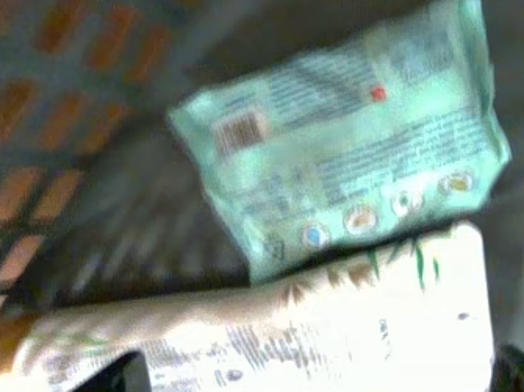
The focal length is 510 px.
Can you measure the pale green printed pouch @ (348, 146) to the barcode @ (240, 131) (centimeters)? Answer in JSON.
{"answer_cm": 4.4}
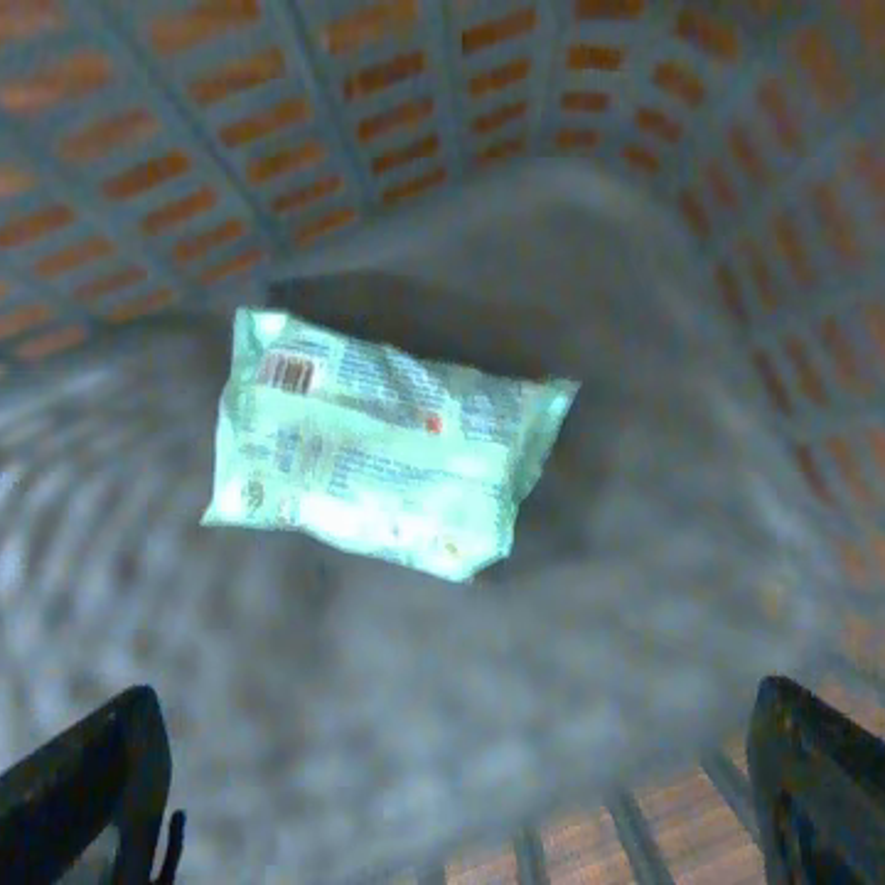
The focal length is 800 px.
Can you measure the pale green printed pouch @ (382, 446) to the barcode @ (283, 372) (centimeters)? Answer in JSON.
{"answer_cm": 4.6}
